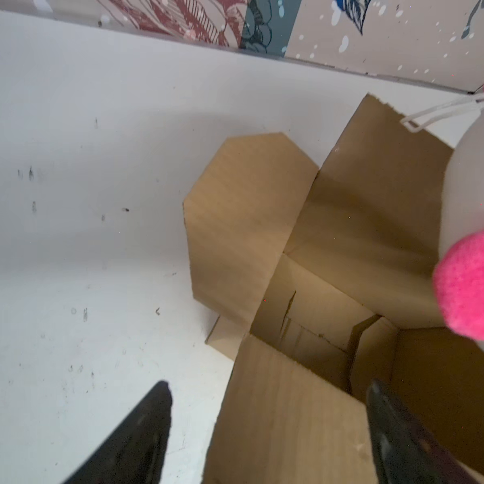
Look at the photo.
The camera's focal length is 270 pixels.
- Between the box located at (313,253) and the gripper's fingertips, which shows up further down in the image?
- The gripper's fingertips are further down in the image.
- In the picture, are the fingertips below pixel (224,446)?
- No.
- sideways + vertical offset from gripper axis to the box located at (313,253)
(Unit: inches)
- Shift 2.2 in right and 2.8 in down.
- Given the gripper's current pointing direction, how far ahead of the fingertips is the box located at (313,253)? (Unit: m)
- Around 0.211 m forward.
